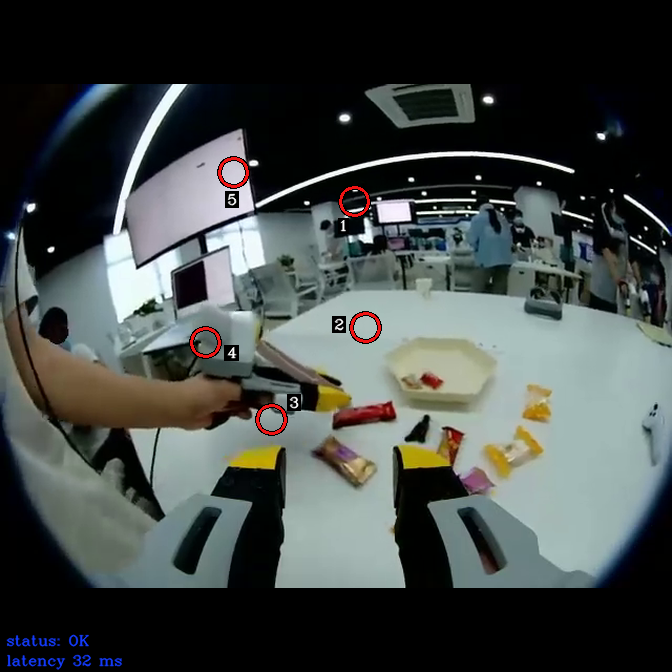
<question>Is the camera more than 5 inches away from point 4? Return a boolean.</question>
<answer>True</answer>
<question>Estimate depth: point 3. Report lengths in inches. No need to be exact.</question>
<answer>About 14 inches.</answer>
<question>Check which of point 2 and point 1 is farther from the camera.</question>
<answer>Point 1.</answer>
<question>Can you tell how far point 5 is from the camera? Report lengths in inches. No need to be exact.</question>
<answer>About 19 inches.</answer>
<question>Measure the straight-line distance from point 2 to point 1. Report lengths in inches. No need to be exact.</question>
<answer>About 218 inches.</answer>
